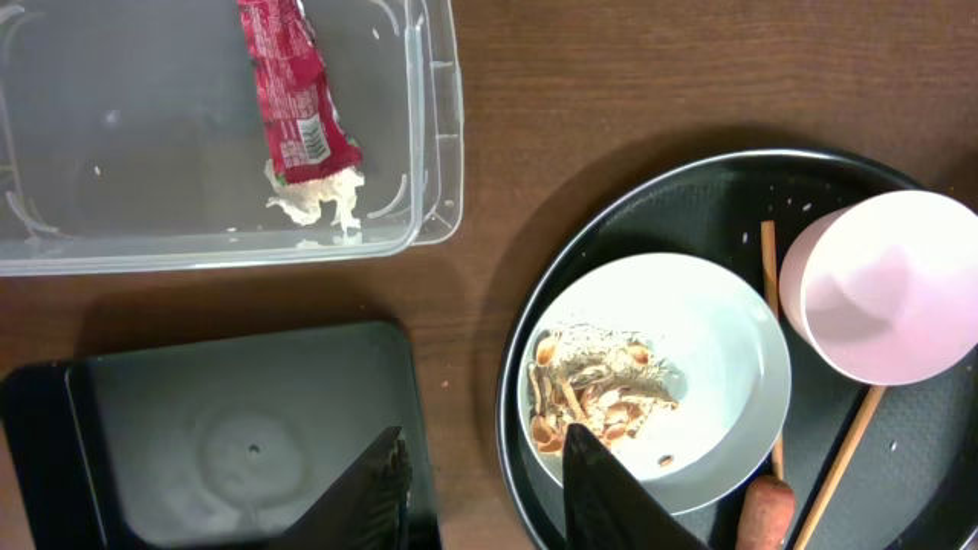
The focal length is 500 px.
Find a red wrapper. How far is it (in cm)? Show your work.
Location: (314, 152)
Edges: (258, 94), (325, 77)
Span in the image = sqrt((325 - 258)**2 + (94 - 77)**2) = 69 px
Physical span ~ 4.3 cm
Distance from the camera = focal length * physical span / span in the image = 500 * 4.3 / 69 = 31.2 cm
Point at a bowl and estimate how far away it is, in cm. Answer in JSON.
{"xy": [667, 297], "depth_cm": 34.2}
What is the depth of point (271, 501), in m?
0.365
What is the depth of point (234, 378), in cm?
35.3
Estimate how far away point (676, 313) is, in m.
0.344
